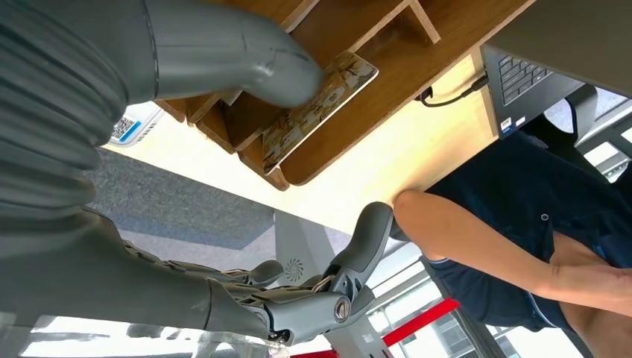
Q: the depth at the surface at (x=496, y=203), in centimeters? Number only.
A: 61.4
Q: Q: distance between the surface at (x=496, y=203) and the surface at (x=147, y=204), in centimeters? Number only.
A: 136.5
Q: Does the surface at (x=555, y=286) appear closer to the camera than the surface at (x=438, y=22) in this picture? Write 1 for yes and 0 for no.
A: 0
